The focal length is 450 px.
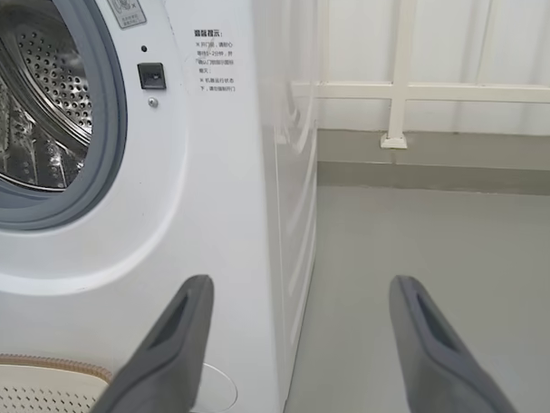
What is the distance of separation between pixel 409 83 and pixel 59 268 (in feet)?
3.001

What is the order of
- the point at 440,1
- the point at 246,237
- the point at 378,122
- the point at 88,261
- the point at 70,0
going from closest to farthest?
the point at 70,0 < the point at 246,237 < the point at 88,261 < the point at 440,1 < the point at 378,122

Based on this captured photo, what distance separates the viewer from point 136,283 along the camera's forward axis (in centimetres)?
47.8

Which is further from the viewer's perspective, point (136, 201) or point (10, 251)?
point (10, 251)

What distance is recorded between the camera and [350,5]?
3.586ft

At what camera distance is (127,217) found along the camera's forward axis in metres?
0.457

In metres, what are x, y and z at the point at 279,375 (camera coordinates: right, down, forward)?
(0.005, 0.197, 0.525)

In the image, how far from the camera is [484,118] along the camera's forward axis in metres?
1.227

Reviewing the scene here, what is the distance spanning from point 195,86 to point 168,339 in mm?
302

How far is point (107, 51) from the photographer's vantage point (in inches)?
14.65

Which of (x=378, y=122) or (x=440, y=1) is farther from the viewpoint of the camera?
(x=378, y=122)

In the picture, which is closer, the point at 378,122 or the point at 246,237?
the point at 246,237

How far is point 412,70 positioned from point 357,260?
0.538m

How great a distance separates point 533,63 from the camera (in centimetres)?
107.8

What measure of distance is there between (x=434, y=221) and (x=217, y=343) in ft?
2.208

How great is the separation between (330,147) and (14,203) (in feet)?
2.746

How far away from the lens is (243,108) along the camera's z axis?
355 mm

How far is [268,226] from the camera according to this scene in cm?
41.5

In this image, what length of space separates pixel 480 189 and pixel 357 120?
0.368 meters

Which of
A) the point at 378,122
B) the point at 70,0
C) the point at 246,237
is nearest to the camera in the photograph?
the point at 70,0

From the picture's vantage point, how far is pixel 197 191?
404 millimetres

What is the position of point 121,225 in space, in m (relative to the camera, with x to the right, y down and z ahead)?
(-0.157, 0.020, 0.465)

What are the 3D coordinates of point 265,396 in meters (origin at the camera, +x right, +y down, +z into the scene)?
(-0.011, 0.225, 0.534)
